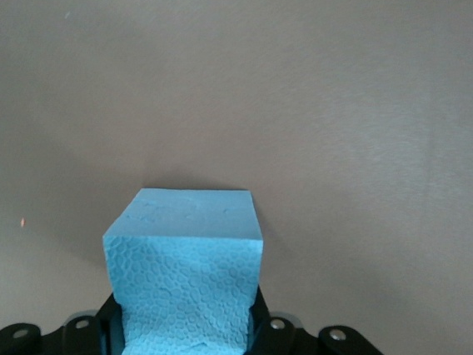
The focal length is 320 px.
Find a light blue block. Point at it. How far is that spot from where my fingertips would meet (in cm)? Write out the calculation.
Where the fingertips would meet: pixel (188, 306), depth: about 16.4 cm
Light blue block: pixel (183, 249), depth: about 12.4 cm
Forward = object depth - fingertip depth = 12.4 - 16.4 = -4.0 cm
Right of the fingertips: about 0.1 cm
Down from the fingertips: about -3.7 cm
Straight-line distance = sqrt(forward^2 + right^2 + down^2) = sqrt((-4.0)^2 + 0.1^2 + (-3.7)^2) = 5.4 cm
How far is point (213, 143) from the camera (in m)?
0.168
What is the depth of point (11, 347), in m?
0.100
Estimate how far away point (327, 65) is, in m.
0.156
